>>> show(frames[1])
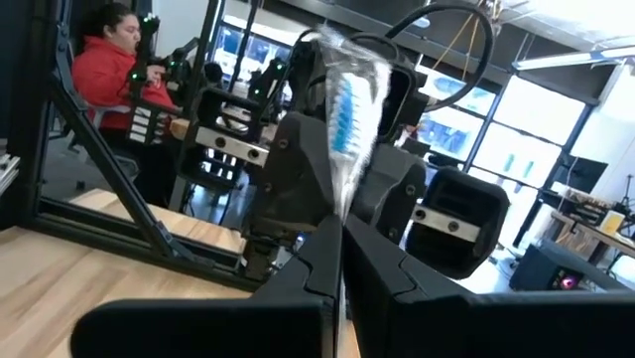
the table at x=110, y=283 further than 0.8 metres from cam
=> No.
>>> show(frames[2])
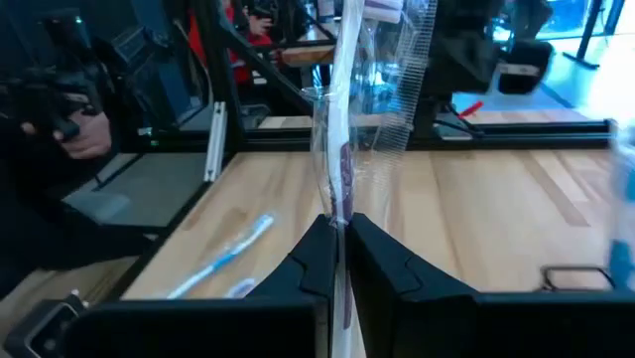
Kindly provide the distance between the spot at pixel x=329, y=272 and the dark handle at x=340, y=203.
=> Around 0.04 metres.
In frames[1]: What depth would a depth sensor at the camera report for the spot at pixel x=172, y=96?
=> Around 1.66 metres.
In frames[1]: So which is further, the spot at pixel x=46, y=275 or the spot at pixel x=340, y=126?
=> The spot at pixel x=46, y=275.
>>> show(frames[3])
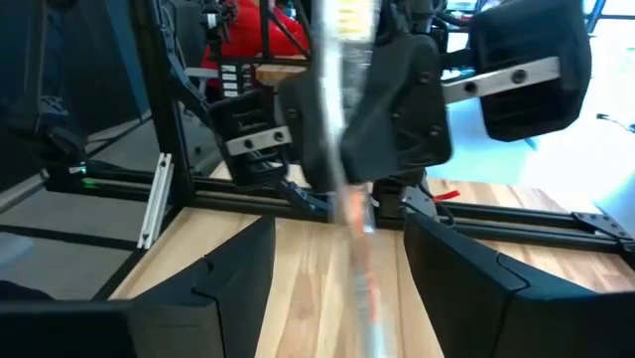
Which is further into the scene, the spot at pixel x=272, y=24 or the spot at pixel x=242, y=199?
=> The spot at pixel x=272, y=24.
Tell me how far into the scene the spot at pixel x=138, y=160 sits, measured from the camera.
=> Around 2.42 metres.
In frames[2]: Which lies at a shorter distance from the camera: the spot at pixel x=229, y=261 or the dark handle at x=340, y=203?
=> The dark handle at x=340, y=203.
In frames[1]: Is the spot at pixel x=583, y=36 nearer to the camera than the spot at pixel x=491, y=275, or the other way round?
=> The spot at pixel x=491, y=275.
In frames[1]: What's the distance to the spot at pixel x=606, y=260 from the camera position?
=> Around 2.92 metres.
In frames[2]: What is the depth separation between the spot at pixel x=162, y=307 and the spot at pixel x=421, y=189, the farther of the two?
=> Around 0.46 metres.
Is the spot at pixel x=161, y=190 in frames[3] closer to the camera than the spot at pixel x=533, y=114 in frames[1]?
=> Yes.
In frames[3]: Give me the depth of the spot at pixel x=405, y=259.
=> Around 0.49 metres.
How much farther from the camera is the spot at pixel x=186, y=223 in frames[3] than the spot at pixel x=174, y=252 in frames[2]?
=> 0.12 metres.
